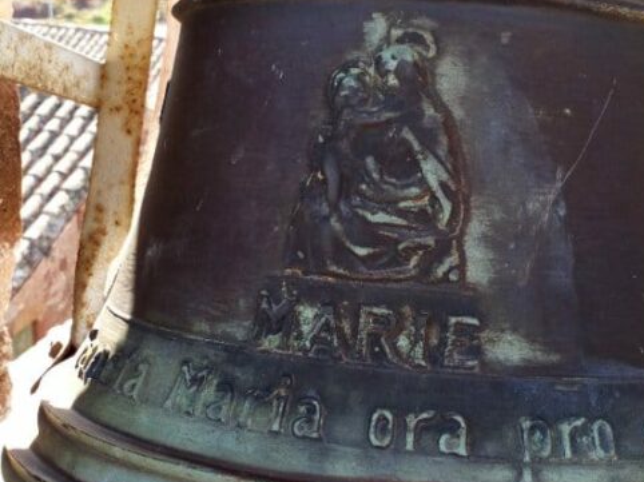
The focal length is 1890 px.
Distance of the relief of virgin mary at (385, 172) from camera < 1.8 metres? Yes
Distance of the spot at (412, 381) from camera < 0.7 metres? No
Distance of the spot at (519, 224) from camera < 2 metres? Yes
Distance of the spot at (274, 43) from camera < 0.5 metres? No
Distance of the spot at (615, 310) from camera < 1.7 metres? Yes
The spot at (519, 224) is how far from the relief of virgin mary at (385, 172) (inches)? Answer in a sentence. Measured in 3D, the distance from the relief of virgin mary at (385, 172) to the spot at (519, 224) is 3.3 inches.
